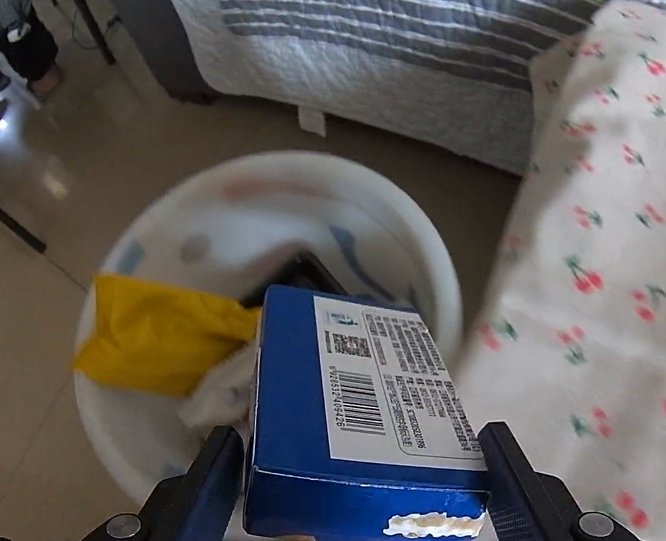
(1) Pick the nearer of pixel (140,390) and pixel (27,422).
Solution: Pixel (140,390).
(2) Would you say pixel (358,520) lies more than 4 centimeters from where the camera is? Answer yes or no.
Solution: Yes.
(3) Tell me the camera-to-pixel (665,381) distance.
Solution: 12.2 centimeters.
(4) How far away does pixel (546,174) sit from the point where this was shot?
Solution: 19.0 centimeters.
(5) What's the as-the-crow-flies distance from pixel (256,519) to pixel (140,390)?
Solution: 14.0 centimeters.
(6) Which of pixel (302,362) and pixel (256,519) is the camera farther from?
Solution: Pixel (302,362).
